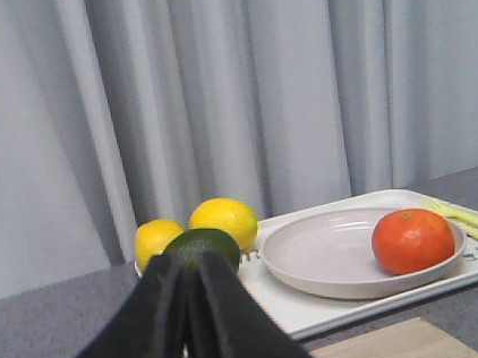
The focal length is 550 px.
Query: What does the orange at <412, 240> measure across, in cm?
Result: 6.9 cm.
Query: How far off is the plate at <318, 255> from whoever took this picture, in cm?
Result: 61.4 cm.
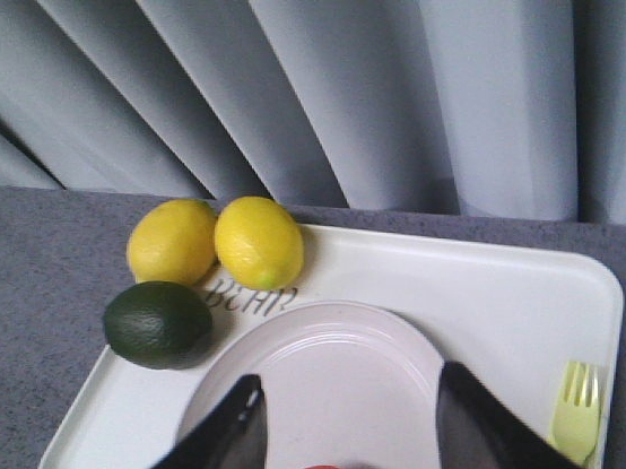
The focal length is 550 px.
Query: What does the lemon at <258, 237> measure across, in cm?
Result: 6.5 cm.
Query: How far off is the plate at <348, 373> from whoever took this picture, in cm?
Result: 38.6 cm.
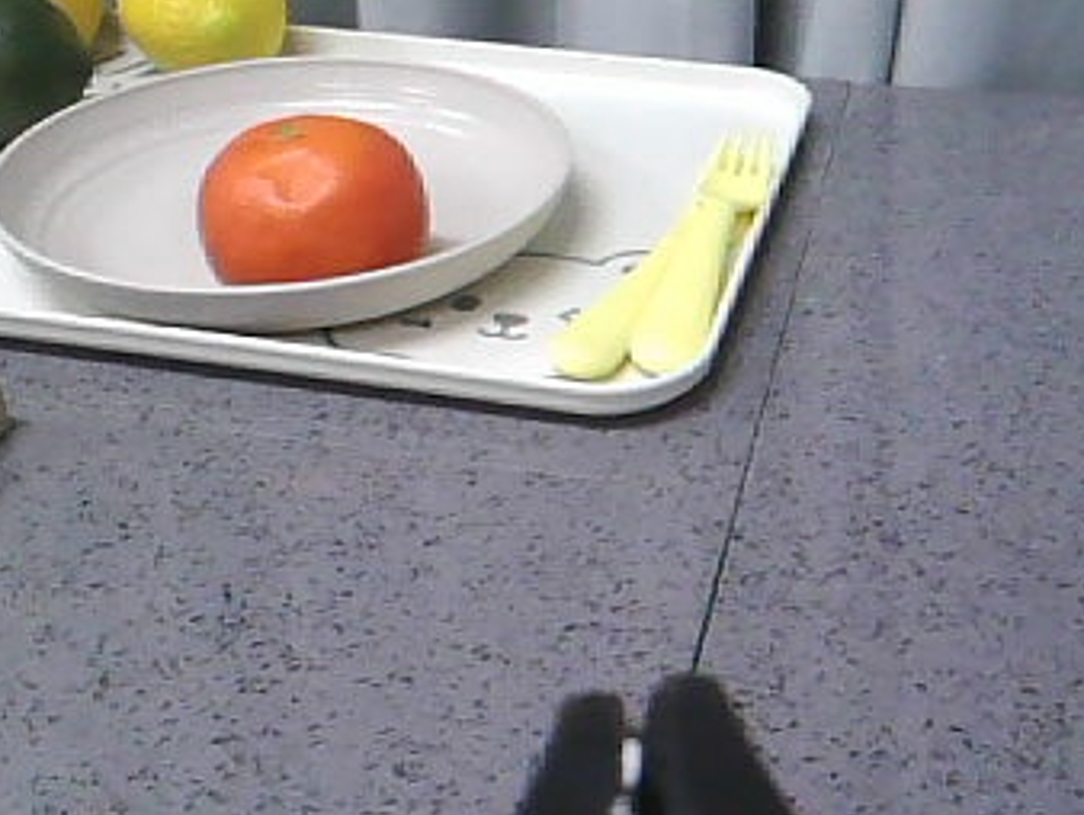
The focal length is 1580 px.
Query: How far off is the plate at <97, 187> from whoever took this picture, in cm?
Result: 58.7 cm.
